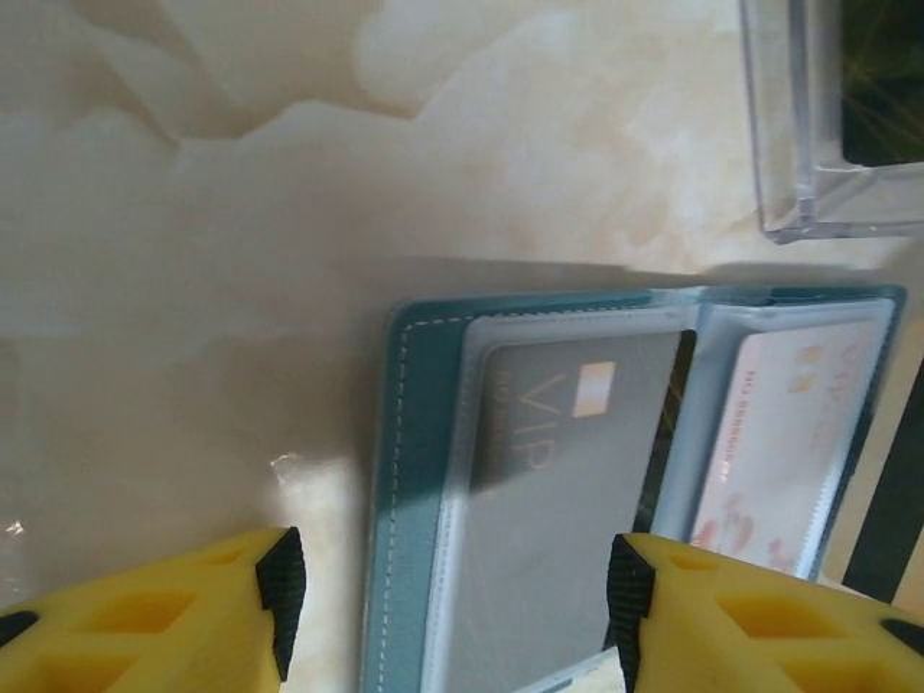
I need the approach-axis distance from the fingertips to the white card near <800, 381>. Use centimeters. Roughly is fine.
~5 centimeters
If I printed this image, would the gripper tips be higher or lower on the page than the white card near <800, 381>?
lower
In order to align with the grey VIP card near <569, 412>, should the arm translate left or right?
right
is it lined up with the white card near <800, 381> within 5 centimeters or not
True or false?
false
